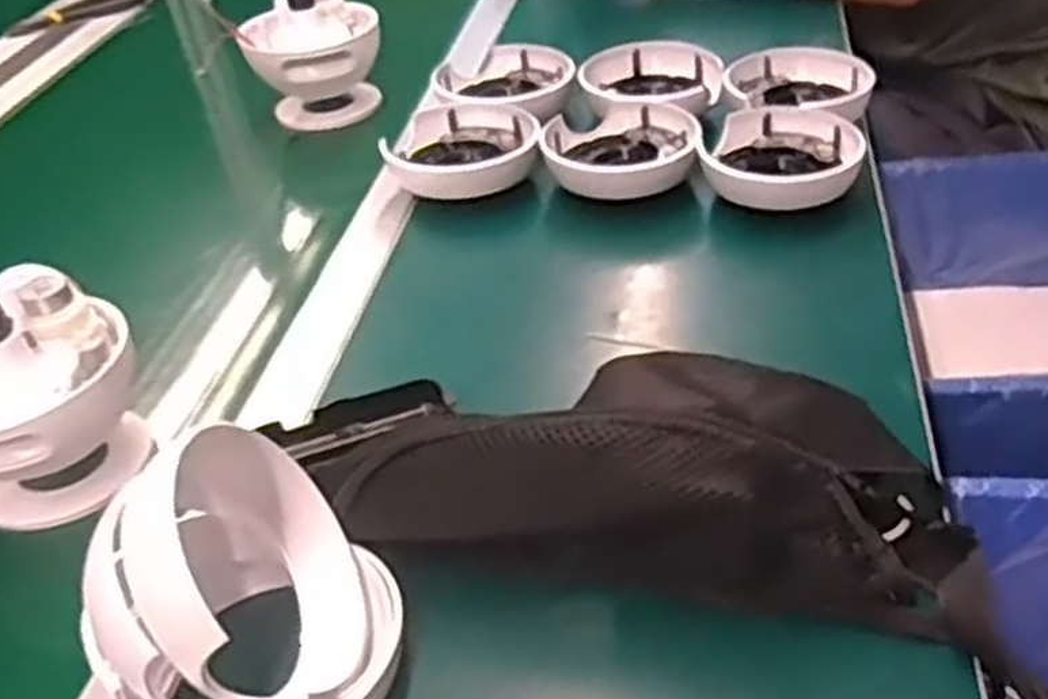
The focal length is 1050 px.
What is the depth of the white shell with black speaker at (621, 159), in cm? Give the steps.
Endpoints: (541, 156), (701, 139)
Physical span ≈ 12.1 cm
Span in pixels = √((701 - 541)² + (156 - 139)²) = 161 px
Depth = focal length · physical span / span in pixels = 1050 · 12.1 / 161 = 78.9 cm
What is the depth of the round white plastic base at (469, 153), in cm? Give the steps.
Endpoints: (379, 153), (538, 153)
Physical span ≈ 12.3 cm
Span in pixels = 538 - 379 = 159 px
Depth = focal length · physical span / span in pixels = 1050 · 12.3 / 159 = 81.2 cm
